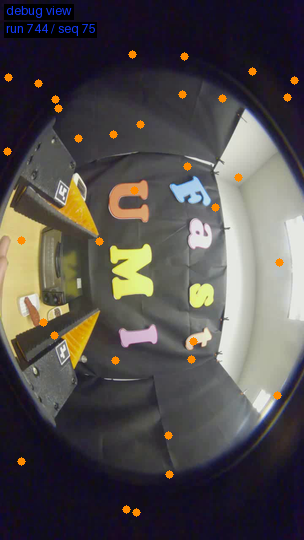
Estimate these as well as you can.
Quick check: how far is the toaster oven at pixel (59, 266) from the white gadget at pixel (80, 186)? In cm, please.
52.4
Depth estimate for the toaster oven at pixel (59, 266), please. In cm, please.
41.4
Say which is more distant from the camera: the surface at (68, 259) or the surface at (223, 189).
surface at (223, 189)
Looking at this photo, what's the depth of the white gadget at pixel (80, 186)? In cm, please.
57.1
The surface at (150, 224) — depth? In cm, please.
84.3
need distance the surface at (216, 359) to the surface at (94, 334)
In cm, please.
138.0
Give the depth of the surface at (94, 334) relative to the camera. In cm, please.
81.9
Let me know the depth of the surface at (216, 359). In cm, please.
104.8
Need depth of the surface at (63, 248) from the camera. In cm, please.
45.1
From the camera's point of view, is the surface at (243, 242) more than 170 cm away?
no
